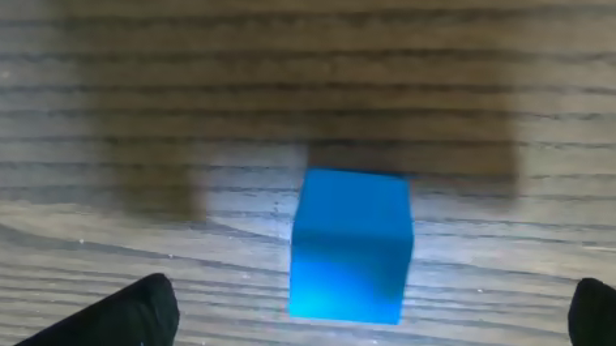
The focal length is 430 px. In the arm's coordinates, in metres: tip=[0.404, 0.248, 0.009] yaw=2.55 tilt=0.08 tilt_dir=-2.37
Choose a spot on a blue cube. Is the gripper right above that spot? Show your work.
Blue cube: at (354, 227)
Going straight down, the gripper lands at: (372, 298)
Gap right in the image ≈ -0.004 m
Gap up in the image ≈ 0.019 m
Image right, in the arm's axes = (cos(yaw), sin(yaw)) = (cos(2.55), sin(2.55)) = (-0.830, 0.558)
Image up, in the arm's axes = (-sin(yaw), cos(yaw)) = (-0.558, -0.830)
Move = gap right × image right + gap up × image up = -0.004 × (-0.830, 0.558) + 0.019 × (-0.558, -0.830) = (-0.007, -0.018) m
Target = tip + move = (0.404, 0.248) + (-0.007, -0.018) = (0.397, 0.230) m
Distance to move = √((-0.007)² + (-0.018)²) = 0.019 m
Lined up (within 0.02 m)? 0.019 < 0.02, so yes
